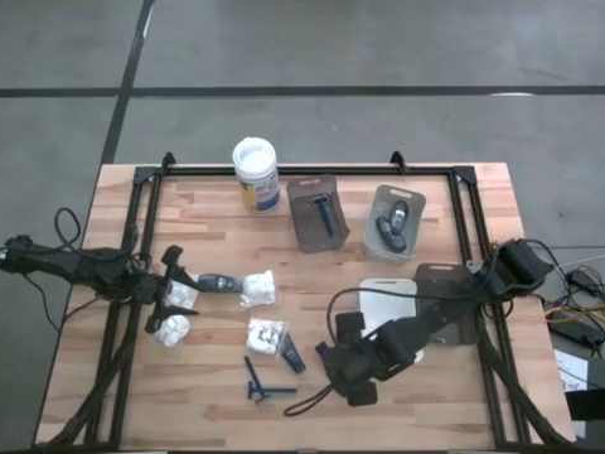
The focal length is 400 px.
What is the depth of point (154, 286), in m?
0.796
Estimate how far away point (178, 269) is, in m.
0.859
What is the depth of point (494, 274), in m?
0.637
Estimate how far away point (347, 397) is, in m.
0.814
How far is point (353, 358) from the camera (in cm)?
71.7
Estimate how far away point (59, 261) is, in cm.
85.3
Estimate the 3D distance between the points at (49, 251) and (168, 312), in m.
0.289
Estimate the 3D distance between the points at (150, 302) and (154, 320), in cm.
6.8
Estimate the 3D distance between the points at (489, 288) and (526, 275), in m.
0.079
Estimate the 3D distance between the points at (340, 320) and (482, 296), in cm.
30.6
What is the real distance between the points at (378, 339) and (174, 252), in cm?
44.8
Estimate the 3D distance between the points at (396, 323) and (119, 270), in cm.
52.5
